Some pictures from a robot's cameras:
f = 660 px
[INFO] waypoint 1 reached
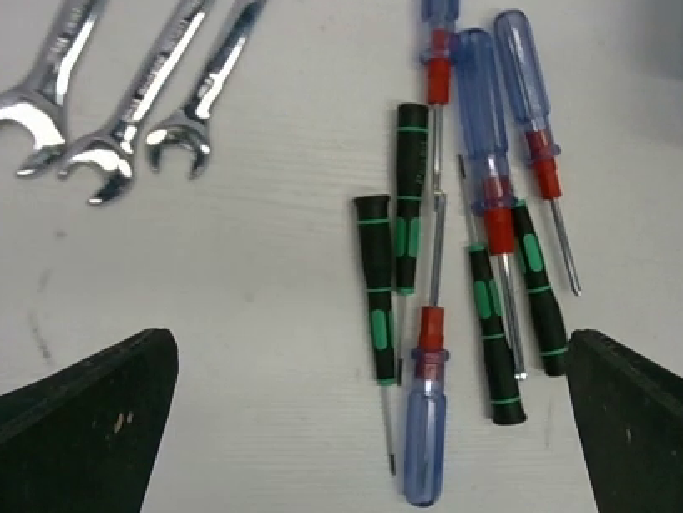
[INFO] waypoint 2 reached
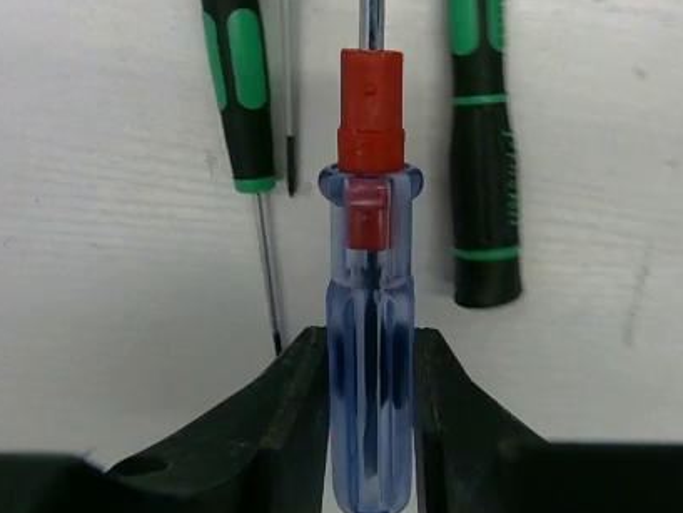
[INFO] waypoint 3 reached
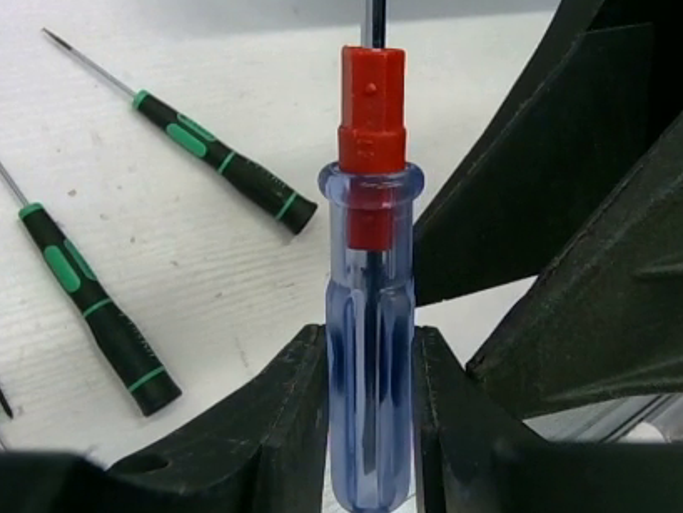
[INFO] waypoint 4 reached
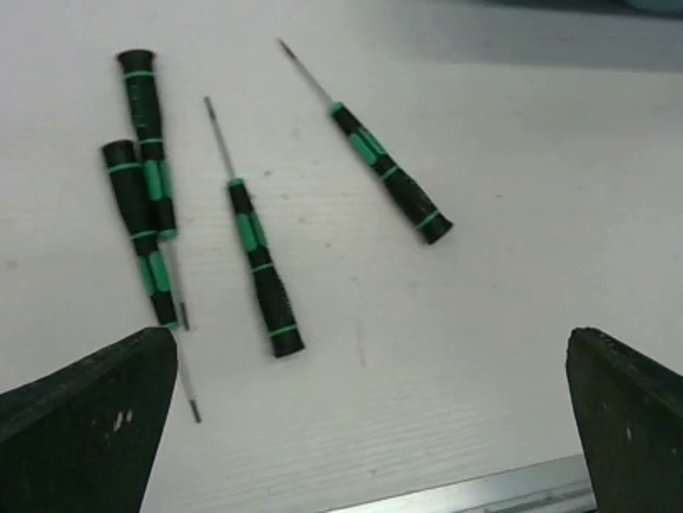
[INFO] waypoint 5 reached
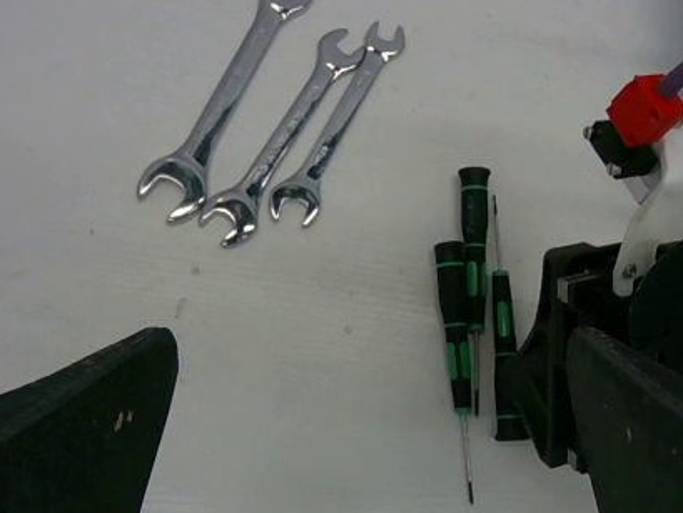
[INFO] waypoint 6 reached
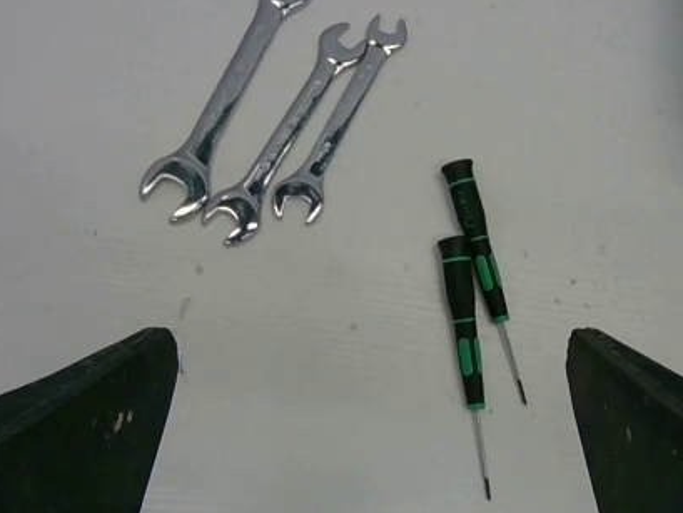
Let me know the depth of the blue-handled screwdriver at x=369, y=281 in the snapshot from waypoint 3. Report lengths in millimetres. ~126 millimeters.
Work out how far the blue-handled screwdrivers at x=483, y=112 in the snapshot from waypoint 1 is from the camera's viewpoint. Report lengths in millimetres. ~339 millimeters.
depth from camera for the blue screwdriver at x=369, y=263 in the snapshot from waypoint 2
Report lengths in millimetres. ~129 millimeters.
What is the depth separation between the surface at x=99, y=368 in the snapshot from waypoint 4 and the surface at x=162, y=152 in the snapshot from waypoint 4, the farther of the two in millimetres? ~226 millimeters.
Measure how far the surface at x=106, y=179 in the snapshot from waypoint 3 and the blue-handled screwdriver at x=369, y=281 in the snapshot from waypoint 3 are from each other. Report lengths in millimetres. ~205 millimeters.
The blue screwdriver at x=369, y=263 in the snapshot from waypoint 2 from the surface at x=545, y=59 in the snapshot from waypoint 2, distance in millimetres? ~68 millimeters.
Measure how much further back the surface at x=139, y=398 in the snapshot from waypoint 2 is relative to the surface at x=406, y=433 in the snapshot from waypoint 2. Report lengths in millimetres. ~37 millimeters.
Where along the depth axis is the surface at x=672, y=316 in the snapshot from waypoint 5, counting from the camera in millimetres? ~158 millimeters.
